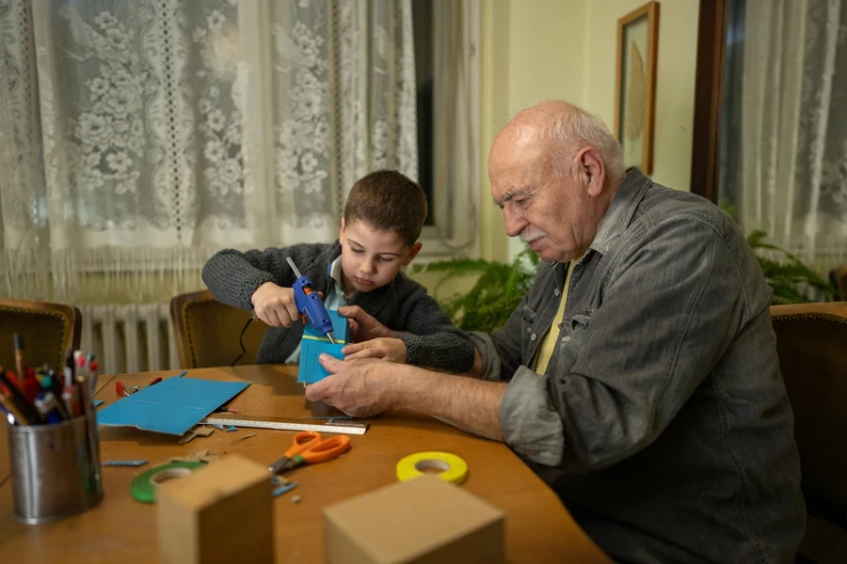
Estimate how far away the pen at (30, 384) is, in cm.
74.8
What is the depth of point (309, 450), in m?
0.975
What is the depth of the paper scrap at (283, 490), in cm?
85.5
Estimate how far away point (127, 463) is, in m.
0.938
